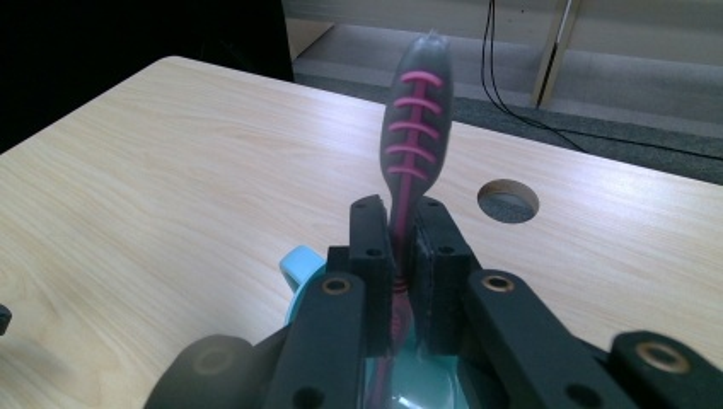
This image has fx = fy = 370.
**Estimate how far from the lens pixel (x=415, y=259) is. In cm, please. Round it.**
It's 9 centimeters away.

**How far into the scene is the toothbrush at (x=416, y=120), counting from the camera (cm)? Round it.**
The camera is 8 centimeters from the toothbrush at (x=416, y=120).

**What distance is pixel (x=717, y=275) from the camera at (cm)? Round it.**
Its depth is about 25 centimeters.

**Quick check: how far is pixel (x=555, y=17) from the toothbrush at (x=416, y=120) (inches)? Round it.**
I'd say 54 inches.

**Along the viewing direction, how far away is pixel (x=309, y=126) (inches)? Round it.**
The camera is 16 inches from pixel (x=309, y=126).

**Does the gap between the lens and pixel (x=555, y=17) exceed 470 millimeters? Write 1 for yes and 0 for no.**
1

